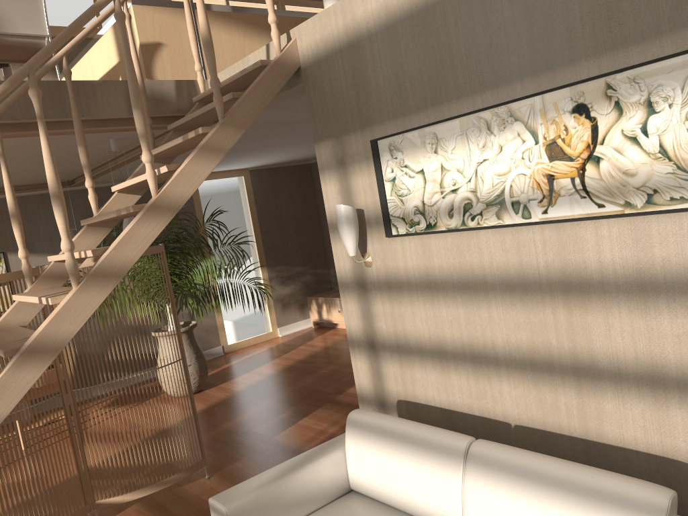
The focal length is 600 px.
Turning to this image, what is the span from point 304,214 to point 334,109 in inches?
224

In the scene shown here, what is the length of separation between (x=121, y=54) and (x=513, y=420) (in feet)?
14.6

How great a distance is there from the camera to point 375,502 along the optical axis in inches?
103

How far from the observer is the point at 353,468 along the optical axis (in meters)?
2.74

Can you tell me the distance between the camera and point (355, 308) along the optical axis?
3.32m

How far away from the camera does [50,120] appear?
3.47m

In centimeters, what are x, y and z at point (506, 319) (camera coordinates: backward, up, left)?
(-253, -26, -69)

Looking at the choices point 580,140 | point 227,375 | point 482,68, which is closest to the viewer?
point 580,140

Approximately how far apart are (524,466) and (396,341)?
1136mm

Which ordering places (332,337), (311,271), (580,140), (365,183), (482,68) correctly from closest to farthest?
(580,140) → (482,68) → (365,183) → (332,337) → (311,271)

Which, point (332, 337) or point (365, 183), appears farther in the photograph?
point (332, 337)

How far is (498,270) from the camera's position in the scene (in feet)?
8.25

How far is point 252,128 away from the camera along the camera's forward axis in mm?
4659

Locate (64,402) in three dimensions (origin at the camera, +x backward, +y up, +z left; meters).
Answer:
(-3.62, -0.88, 1.70)

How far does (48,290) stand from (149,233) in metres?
0.75

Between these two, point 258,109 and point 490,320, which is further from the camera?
point 258,109

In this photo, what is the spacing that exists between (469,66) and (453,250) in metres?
0.79

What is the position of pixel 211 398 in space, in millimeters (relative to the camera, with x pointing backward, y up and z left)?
(-6010, -1413, 1332)

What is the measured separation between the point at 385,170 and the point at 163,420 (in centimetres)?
377

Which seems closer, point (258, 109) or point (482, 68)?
point (482, 68)

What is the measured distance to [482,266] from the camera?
101 inches

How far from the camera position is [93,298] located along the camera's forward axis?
2562mm

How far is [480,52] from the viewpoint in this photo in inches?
93.7
